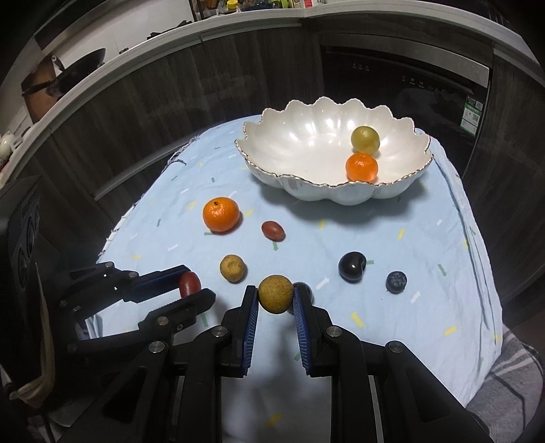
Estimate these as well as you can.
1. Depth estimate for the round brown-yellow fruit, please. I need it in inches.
4.4
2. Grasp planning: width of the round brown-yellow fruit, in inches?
0.7
